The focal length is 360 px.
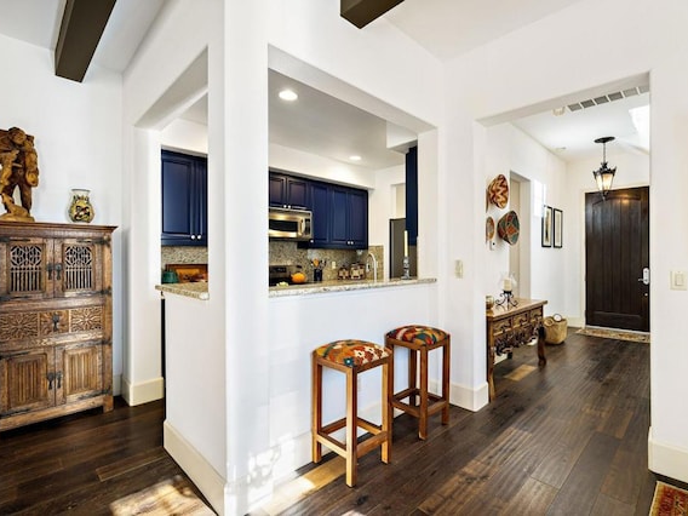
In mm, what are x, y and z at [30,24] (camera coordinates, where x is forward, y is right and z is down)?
(2630, -2221, -1659)

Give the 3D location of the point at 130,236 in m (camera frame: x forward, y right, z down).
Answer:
(3.09, -1.80, -0.18)

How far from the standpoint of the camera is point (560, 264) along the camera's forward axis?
5827 millimetres

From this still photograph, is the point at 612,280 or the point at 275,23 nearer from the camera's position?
the point at 275,23

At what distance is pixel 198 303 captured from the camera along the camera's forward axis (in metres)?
1.94

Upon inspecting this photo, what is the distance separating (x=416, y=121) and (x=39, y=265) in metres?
2.96

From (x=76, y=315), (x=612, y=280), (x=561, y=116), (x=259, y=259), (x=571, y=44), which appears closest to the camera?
(x=259, y=259)

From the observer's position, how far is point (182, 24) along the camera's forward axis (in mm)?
2138

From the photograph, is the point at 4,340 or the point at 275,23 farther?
the point at 4,340

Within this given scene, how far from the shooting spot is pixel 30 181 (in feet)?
8.79

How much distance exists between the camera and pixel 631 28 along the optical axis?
80.0 inches

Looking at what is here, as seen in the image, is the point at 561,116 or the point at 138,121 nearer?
the point at 138,121

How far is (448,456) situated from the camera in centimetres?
215

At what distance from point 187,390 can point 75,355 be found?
128cm

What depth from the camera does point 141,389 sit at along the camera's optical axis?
10.1 feet

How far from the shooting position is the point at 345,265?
6241mm

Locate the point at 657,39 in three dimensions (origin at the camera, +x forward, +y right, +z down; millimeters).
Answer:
(1949, 1771, -1235)

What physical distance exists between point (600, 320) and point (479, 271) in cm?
442

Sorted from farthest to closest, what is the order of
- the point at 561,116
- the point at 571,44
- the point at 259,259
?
1. the point at 561,116
2. the point at 571,44
3. the point at 259,259

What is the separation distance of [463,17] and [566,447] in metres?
2.91

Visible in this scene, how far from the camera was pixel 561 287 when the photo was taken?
5.85 meters

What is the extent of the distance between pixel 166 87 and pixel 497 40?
7.74 ft

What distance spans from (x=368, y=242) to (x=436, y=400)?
12.8 ft
